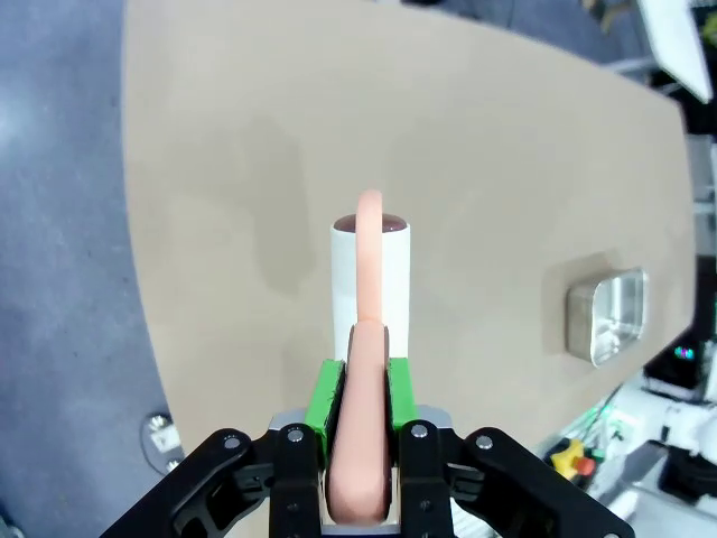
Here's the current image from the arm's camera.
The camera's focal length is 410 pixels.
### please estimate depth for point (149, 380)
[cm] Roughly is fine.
Approx. 100 centimetres

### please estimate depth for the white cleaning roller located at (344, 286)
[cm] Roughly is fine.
Approx. 20 centimetres

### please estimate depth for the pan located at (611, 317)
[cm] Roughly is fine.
Approx. 61 centimetres

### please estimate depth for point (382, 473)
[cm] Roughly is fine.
Approx. 10 centimetres

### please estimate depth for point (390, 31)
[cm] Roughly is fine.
Approx. 38 centimetres

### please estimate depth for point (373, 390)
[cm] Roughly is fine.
Approx. 13 centimetres

